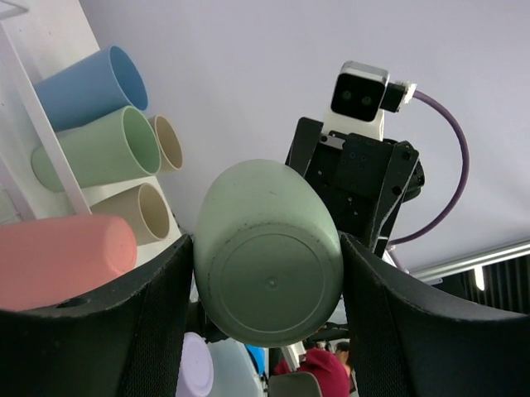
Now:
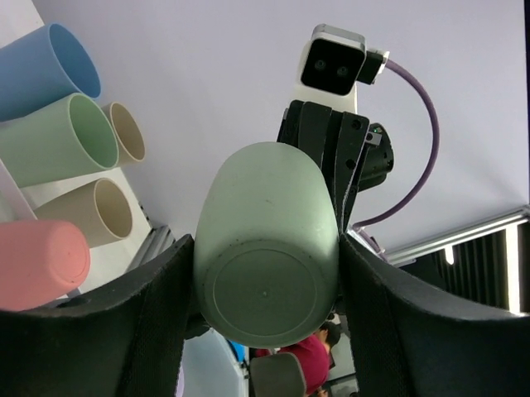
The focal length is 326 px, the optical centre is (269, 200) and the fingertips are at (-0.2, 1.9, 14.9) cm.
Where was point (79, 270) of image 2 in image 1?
[128, 261]
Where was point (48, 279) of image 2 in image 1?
[104, 267]
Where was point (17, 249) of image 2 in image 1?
[80, 238]
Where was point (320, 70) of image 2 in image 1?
[347, 99]
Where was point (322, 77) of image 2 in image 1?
[349, 105]
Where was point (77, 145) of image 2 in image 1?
[128, 151]
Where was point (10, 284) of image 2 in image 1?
[73, 269]
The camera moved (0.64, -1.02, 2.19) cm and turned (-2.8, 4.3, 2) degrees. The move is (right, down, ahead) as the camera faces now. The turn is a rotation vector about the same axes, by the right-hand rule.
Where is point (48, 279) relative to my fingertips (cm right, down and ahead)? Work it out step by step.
In image 1: (104, 267)
Lens distortion: small
With the camera's turn undone = (104, 267) rotated by (2.8, -4.3, -2) degrees = (76, 259)
Parallax in x = 76 - 48 = 28 px
Pixels from centre = 76 - 269 = -193 px
Depth = (focal length * move right - pixels from centre * move ahead) / parallax = (326 * 0.64 - (-193) * 2.19) / 28 = (208.64 - (-422.67)) / 28 = 631.31 / 28 = 22.5 cm
Right of the camera: about -15.5 cm
Down from the camera: about 5.6 cm
From the fingertips = (right, down, depth) - fingertips = (-15.5, 5.6, 22.5) - (-0.2, 1.9, 14.9) = (-15.3, 3.7, 7.6) cm
Between the fingers? no
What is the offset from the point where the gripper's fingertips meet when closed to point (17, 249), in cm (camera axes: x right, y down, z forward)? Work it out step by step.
In image 1: (80, 238)
Lens distortion: small
With the camera's turn undone = (80, 238) rotated by (2.8, -4.3, -2) degrees = (48, 231)
Parallax in x = 48 - 17 = 31 px
Pixels from centre = 48 - 269 = -221 px
Depth = (focal length * move right - pixels from centre * move ahead) / parallax = (326 * 0.64 - (-221) * 2.19) / 31 = (208.64 - (-483.99)) / 31 = 692.63 / 31 = 22.3 cm
Right of the camera: about -17.5 cm
Down from the camera: about 3.4 cm
From the fingertips = (right, down, depth) - fingertips = (-17.5, 3.4, 22.3) - (-0.2, 1.9, 14.9) = (-17.3, 1.5, 7.4) cm
Between the fingers? no
